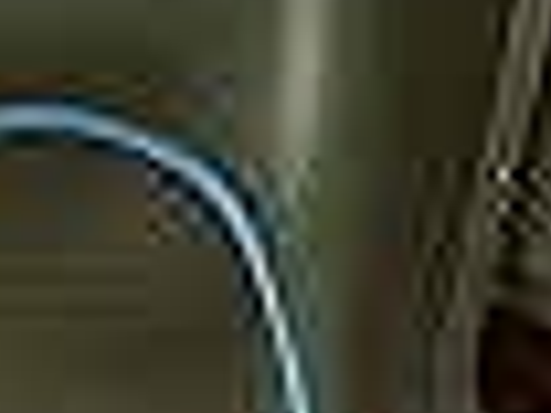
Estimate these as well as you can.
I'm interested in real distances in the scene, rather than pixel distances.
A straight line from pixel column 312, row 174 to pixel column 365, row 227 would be 2 cm long.
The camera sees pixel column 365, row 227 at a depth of 22 cm.
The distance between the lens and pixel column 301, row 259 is 22 cm.
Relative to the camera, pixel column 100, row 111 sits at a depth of 19 cm.
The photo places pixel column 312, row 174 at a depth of 21 cm.
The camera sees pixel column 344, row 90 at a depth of 21 cm.
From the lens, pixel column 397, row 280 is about 21 cm away.
